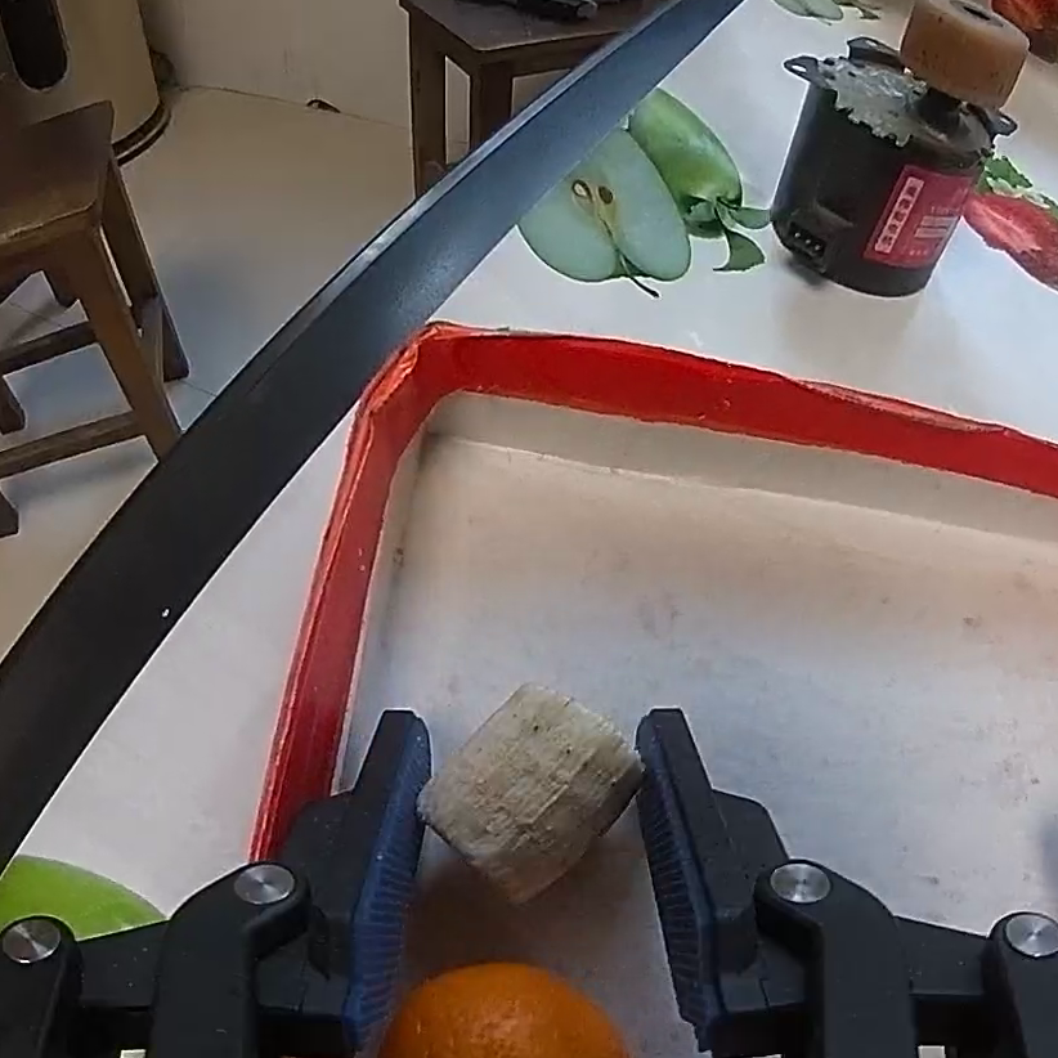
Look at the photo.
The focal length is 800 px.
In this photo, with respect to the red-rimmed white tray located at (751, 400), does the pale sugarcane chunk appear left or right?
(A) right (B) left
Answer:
(B)
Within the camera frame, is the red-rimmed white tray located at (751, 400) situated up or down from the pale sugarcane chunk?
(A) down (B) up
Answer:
(B)
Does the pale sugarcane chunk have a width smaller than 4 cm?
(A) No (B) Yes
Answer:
(B)
